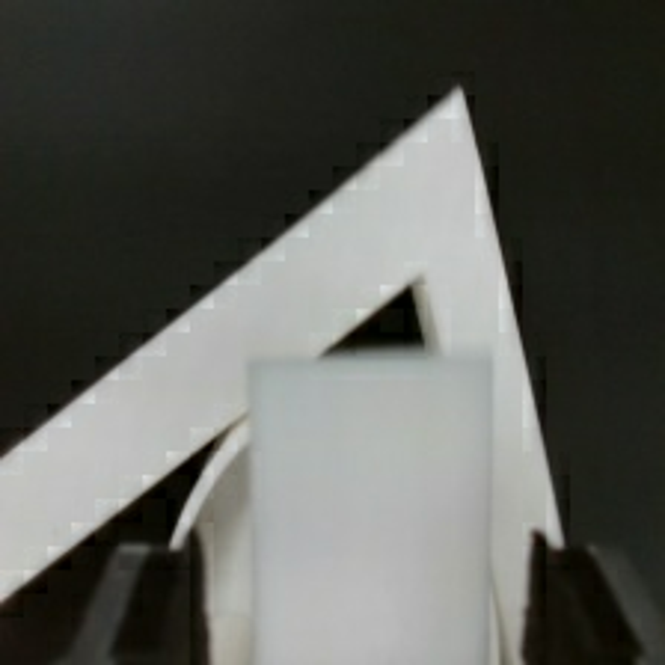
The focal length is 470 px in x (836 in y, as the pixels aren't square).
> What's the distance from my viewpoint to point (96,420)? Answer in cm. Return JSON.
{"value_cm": 12.7}
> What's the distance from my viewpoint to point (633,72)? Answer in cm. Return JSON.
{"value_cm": 15.4}
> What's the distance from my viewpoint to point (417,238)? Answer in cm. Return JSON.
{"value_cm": 12.8}
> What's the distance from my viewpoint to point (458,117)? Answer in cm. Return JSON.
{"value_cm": 12.6}
